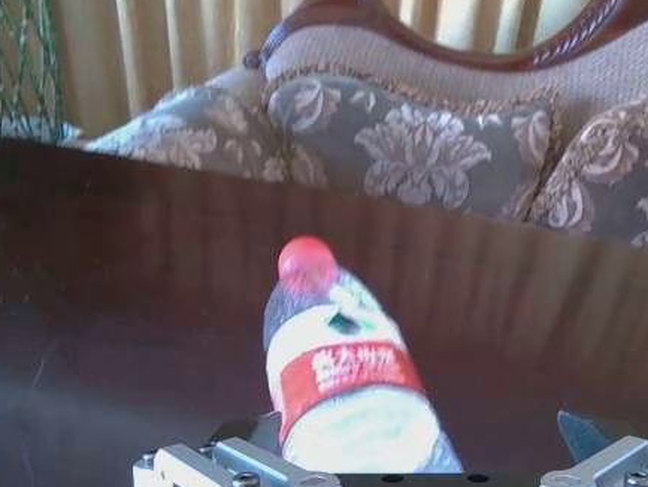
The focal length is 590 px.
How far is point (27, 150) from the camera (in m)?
0.520
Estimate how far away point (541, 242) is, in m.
0.472
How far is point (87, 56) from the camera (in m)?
2.266
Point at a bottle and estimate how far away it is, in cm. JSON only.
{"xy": [348, 395], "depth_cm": 22.5}
